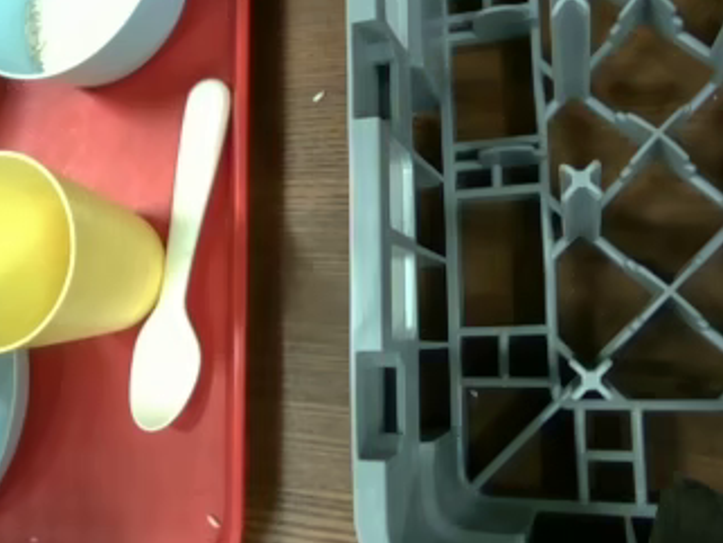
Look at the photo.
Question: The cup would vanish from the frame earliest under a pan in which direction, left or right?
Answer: right

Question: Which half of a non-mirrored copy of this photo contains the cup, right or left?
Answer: left

